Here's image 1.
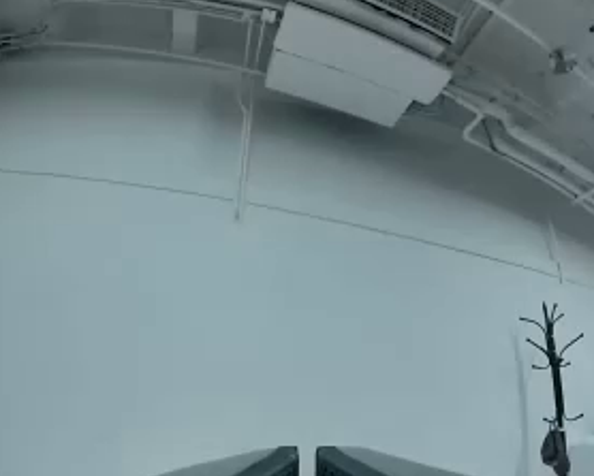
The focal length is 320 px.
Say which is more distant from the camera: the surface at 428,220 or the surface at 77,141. Looks like the surface at 428,220.
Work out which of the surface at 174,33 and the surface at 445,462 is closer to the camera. I'd say the surface at 445,462.
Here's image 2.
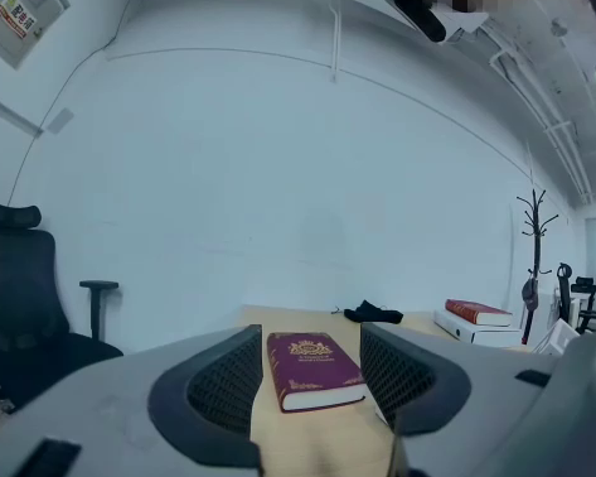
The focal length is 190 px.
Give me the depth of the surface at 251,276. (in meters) Its depth is about 0.79 m.
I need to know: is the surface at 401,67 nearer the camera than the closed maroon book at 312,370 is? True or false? false
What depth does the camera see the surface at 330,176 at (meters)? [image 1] Estimated at 1.90 m.
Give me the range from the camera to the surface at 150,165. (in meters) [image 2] 0.73 m, roughly.
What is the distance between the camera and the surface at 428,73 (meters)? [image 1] The surface at 428,73 sits about 1.69 m away.
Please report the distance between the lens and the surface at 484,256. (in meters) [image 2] I'd say 1.01 m.
